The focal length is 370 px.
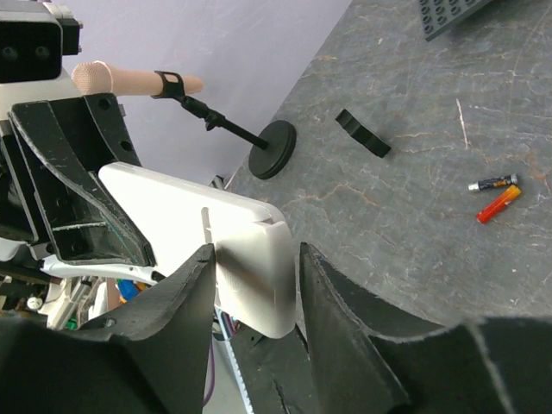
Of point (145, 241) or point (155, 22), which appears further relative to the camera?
point (155, 22)

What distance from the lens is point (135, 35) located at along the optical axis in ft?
2.049

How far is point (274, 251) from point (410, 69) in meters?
0.461

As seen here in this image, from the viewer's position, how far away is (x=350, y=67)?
1.994 feet

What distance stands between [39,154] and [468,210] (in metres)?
0.369

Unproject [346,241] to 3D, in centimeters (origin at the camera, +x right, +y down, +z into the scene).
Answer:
(8.9, 4.4, 47.7)

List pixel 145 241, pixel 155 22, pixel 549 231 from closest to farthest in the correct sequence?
pixel 145 241, pixel 549 231, pixel 155 22

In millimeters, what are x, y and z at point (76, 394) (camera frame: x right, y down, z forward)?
(-23, 22, 42)

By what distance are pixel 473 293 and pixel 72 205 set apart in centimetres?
33.7

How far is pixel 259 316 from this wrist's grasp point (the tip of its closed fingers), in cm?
2.6

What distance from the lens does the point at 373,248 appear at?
0.443 meters

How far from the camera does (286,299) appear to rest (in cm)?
14.0

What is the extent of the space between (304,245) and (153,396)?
0.300 feet

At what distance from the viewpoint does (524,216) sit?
13.19 inches

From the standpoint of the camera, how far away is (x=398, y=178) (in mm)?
455

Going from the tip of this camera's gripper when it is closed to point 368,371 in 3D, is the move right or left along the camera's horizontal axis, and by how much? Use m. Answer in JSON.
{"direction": "right", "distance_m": 0.020}

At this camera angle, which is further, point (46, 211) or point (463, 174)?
point (463, 174)

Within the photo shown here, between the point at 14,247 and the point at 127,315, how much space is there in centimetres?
51.1

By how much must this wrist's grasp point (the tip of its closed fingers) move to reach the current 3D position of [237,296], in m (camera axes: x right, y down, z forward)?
(-0.008, 0.019, 0.002)

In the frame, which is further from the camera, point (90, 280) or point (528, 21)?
point (90, 280)

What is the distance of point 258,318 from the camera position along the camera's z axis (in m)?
0.147

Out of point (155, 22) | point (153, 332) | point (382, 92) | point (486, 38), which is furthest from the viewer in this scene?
point (155, 22)

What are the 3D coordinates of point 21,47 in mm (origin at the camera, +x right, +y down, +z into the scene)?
(-152, -95, 214)

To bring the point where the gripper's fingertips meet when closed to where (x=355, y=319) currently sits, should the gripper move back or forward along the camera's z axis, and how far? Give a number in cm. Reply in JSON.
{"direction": "back", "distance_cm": 7.4}

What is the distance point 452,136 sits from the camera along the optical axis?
419 millimetres

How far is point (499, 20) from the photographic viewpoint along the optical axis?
0.430 meters

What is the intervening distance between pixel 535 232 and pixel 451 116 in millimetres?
165
